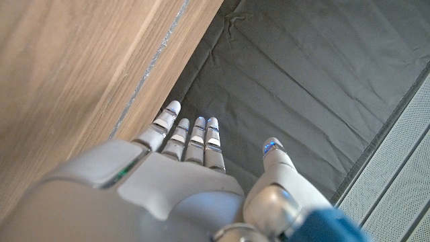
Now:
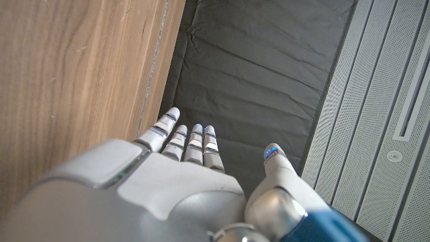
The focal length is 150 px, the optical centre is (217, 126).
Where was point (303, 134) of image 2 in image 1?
[330, 187]
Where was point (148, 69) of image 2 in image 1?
[156, 37]
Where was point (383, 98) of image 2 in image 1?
out of view
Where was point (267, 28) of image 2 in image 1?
[324, 45]
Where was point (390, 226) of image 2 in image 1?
out of view
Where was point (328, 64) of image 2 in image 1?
[385, 114]
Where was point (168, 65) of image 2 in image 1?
[191, 49]
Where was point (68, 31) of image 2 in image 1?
out of view
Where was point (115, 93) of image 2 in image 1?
[46, 42]
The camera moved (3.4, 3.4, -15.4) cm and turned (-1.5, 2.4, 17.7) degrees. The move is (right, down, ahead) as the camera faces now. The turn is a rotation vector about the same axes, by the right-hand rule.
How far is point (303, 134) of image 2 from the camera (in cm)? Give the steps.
Match in image 1: (330, 187)
Lens distortion: small, but non-square pixels can throw off triangulation
Depth by eye ~ 83.0 cm
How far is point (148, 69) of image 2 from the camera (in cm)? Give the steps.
Match in image 1: (156, 37)
Lens distortion: small, but non-square pixels can throw off triangulation
Depth by eye ~ 39.2 cm
